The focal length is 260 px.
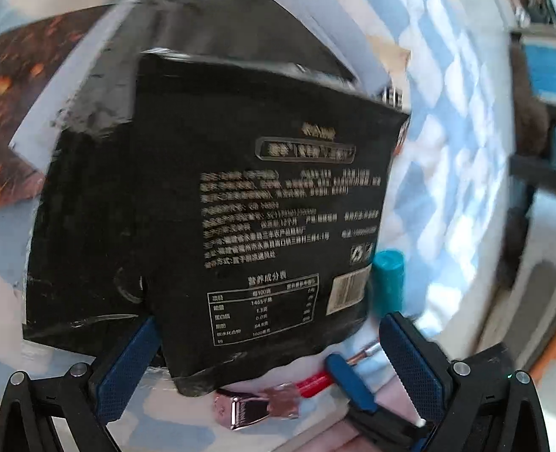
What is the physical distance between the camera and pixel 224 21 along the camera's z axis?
0.085 meters

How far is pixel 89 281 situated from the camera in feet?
0.285

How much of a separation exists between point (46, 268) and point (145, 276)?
1.86 inches

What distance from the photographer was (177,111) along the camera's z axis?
0.079 meters

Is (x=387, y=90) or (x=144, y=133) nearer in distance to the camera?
(x=144, y=133)

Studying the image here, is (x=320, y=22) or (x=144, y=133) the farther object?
(x=320, y=22)

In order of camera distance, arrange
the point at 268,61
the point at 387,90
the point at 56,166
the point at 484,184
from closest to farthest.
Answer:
the point at 56,166, the point at 268,61, the point at 387,90, the point at 484,184

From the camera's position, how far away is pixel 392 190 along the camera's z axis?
17.0cm

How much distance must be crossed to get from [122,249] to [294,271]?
0.079m

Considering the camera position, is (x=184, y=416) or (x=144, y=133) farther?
(x=184, y=416)

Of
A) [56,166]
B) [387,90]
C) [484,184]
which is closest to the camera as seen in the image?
[56,166]

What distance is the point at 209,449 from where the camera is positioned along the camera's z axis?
0.501 feet

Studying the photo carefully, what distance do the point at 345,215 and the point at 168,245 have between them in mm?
85

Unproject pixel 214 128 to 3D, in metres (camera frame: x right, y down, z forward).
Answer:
(-0.023, -0.035, 0.087)

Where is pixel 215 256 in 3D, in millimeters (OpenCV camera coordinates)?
(-25, 12, 104)

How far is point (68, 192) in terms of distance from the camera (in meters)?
0.075

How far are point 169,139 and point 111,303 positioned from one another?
0.073 metres

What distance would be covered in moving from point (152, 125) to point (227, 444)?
23.5 centimetres

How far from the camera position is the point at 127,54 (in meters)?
0.072

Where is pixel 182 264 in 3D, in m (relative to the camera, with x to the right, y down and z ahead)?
(-0.038, 0.015, 0.098)

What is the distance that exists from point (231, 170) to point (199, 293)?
53 millimetres

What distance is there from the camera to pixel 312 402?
0.192 meters

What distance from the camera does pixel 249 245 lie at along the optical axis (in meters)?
0.110
